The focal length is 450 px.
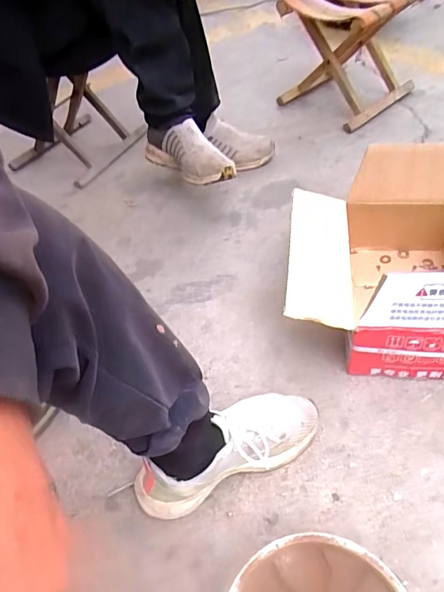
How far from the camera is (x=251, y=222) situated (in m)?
1.030

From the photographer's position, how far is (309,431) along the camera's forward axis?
641 mm

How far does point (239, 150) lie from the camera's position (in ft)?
3.741

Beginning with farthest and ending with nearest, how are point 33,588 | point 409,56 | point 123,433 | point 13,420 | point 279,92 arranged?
point 409,56 > point 279,92 > point 123,433 > point 13,420 > point 33,588

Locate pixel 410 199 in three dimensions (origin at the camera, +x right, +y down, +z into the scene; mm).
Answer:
(352, -180, 830)

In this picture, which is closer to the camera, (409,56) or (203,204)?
(203,204)

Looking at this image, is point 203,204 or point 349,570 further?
point 203,204

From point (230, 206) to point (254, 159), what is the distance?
0.606 ft

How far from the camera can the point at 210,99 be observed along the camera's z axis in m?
1.038

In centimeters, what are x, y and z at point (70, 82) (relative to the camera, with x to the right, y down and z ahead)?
(-40.7, -57.5, 122.0)

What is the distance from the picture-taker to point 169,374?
459 millimetres

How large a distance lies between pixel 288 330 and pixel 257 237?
26.1 centimetres

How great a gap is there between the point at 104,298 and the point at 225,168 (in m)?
0.568

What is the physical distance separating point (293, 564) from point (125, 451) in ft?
0.941

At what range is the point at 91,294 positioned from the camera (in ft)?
1.193

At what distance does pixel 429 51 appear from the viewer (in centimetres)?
158.7

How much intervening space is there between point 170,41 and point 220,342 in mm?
576

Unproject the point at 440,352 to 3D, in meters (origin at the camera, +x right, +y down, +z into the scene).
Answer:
(0.324, 0.083, 0.653)

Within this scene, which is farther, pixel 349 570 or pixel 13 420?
pixel 349 570

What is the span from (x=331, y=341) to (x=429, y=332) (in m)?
0.169

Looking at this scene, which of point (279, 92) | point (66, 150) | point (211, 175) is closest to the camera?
point (211, 175)

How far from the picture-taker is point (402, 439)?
0.649m

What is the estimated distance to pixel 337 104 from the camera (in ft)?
4.400
